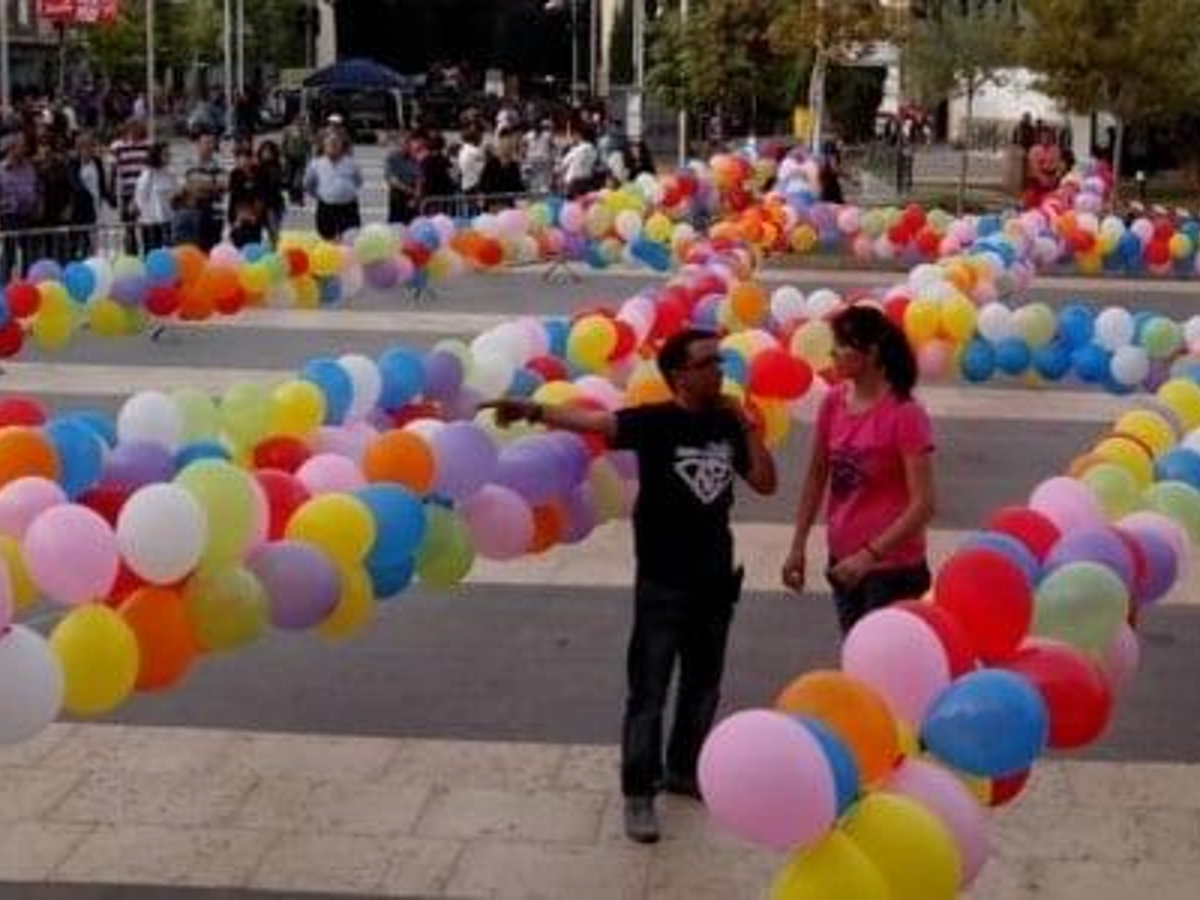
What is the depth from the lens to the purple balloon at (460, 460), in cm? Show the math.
Opposite edges: (463, 420), (463, 500)
Actual span across the view: about 26.5 cm
Span in pixels = 500 - 420 = 80 px
Focal length: about 2040 px
Depth = focal length * actual span / span in pixels = 2040 * 26.5 / 80 = 675.8 cm
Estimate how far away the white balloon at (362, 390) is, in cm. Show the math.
Opposite edges: (353, 353), (363, 420)
Actual span across the view: about 27.1 cm
Span in pixels = sqrt((363 - 353)^2 + (420 - 353)^2) = 68 px
Depth = focal length * actual span / span in pixels = 2040 * 27.1 / 68 = 813.0 cm
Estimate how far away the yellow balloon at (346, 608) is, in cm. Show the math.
Opposite edges: (361, 566), (334, 638)
Actual span across the view: about 23.2 cm
Span in pixels = sqrt((361 - 334)^2 + (638 - 566)^2) = 77 px
Depth = focal length * actual span / span in pixels = 2040 * 23.2 / 77 = 614.6 cm
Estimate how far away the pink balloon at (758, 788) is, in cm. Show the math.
Opposite edges: (765, 708), (765, 847)
Actual span across the view: about 27.9 cm
Span in pixels = 847 - 708 = 139 px
Depth = focal length * actual span / span in pixels = 2040 * 27.9 / 139 = 409.5 cm
